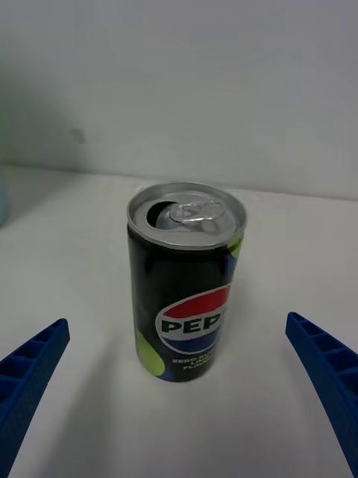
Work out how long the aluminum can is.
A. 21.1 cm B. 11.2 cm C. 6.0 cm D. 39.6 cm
B.
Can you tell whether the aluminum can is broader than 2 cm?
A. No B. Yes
B.
